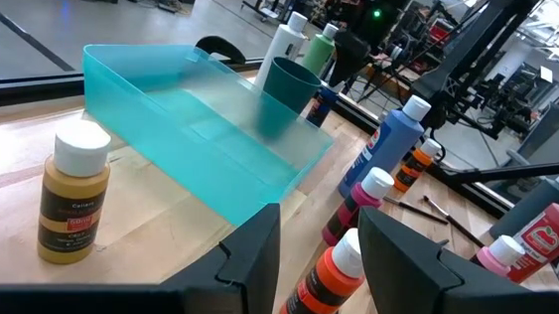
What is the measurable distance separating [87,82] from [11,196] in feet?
0.476

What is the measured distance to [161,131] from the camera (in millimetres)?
332

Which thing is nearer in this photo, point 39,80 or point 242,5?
point 39,80

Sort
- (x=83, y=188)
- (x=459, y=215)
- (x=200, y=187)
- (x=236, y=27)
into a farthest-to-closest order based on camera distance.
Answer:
(x=236, y=27) → (x=459, y=215) → (x=200, y=187) → (x=83, y=188)

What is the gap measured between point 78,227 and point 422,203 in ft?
1.807

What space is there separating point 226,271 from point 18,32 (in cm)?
268.2

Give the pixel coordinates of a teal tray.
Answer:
(198, 134)

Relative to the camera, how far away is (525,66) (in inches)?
134.49

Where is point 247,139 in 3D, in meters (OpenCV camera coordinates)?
(-0.047, -0.026, 0.485)

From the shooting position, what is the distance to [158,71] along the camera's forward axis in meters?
0.461

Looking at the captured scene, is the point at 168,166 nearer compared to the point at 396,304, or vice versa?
the point at 396,304

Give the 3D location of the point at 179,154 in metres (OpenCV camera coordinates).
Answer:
(-0.103, -0.002, 0.335)

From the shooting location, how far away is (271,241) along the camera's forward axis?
0.083m

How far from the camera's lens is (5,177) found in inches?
10.37

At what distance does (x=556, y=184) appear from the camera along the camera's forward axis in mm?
531

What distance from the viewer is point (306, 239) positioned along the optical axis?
0.361m

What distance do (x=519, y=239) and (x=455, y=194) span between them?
262 millimetres

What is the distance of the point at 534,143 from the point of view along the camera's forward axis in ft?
6.903
